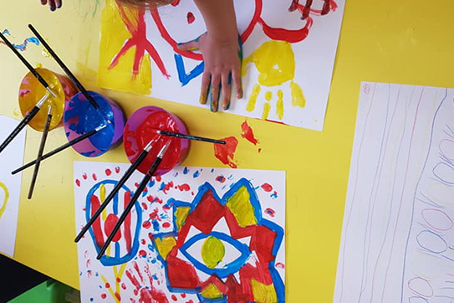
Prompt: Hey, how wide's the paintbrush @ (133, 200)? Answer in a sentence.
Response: Edge to edge, the paintbrush @ (133, 200) spans 0.7 cm.

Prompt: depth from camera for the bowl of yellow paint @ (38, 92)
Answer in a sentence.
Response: The bowl of yellow paint @ (38, 92) sits 84.2 cm from the camera.

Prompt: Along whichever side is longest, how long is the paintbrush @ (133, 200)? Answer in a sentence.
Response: The longest visible dimension of the paintbrush @ (133, 200) is 18.1 cm.

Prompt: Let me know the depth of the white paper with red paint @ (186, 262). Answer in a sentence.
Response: The estimated depth of the white paper with red paint @ (186, 262) from the camera is 79.3 cm.

